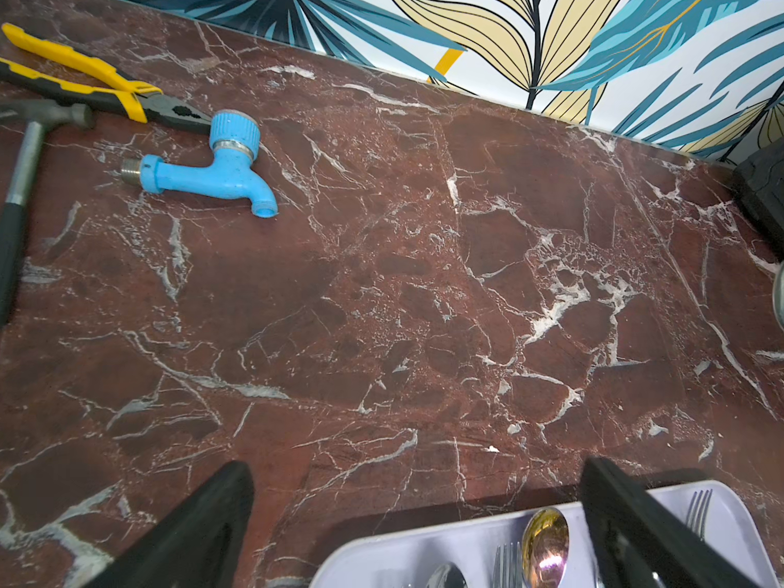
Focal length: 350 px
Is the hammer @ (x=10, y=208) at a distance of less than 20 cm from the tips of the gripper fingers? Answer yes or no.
No
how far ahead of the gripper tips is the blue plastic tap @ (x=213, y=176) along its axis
Around 21.8 cm forward.
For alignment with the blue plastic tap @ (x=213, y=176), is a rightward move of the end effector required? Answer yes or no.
No
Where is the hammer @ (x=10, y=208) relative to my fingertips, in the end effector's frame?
The gripper should go 27.2 cm left, 2.1 cm up and 16.4 cm forward.
